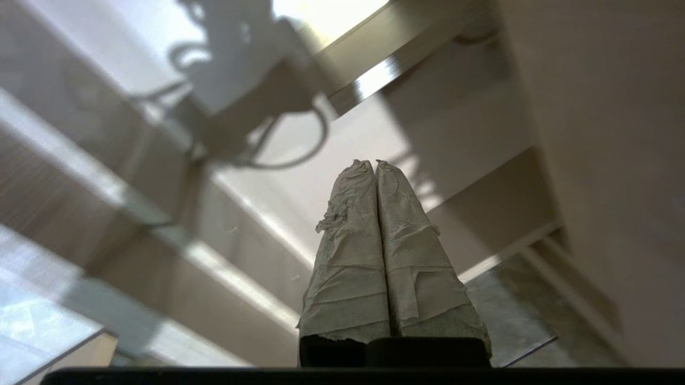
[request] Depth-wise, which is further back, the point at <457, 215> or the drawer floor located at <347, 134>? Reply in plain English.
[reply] Between the drawer floor located at <347, 134> and the point at <457, 215>, the one that lies farther from the camera is the point at <457, 215>.
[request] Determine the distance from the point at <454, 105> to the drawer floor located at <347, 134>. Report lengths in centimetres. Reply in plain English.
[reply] The drawer floor located at <347, 134> lies at a distance from the point at <454, 105> of about 14.5 cm.
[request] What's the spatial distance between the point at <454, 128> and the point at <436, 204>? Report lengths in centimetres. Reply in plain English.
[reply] The Euclidean distance from the point at <454, 128> to the point at <436, 204> measures 13.1 cm.
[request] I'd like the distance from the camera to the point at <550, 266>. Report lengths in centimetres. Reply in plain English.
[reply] The point at <550, 266> has a depth from the camera of 42.9 cm.
